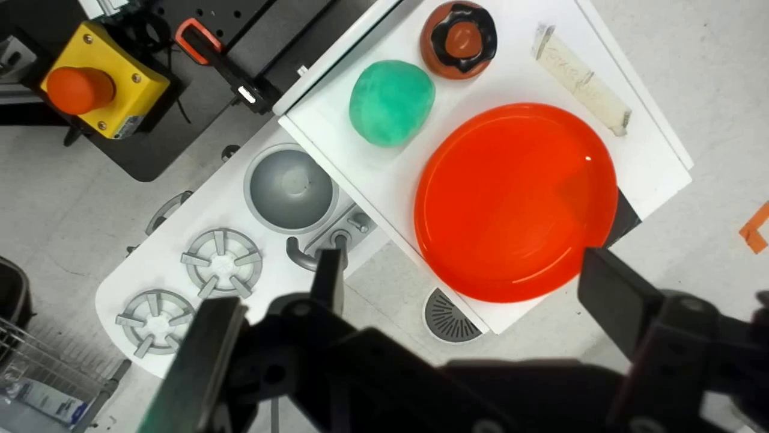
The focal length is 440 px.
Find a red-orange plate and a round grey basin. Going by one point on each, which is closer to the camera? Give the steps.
Red-orange plate: at (516, 206), depth ≈ 40.5 cm
Round grey basin: at (292, 191), depth ≈ 81.0 cm
Comparison: 40.5 < 81.0
Closer to the camera: red-orange plate
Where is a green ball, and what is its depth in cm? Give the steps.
Pixel: (393, 91)
Edge pixels: (370, 142), (409, 63)
Size in pixels = √((409 - 370)² + (142 - 63)²) = 88 px
True size ≈ 6.5 cm
Depth = focal length · true size / size in pixels = 440 · 6.5 / 88 = 32.5 cm
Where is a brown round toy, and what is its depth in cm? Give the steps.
Pixel: (458, 39)
Edge pixels: (420, 40), (497, 40)
Size in pixels = 497 - 420 = 77 px
True size ≈ 6.0 cm
Depth = focal length · true size / size in pixels = 440 · 6.0 / 77 = 34.3 cm
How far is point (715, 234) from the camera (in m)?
1.417
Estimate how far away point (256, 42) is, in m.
0.450
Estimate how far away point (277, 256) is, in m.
0.814
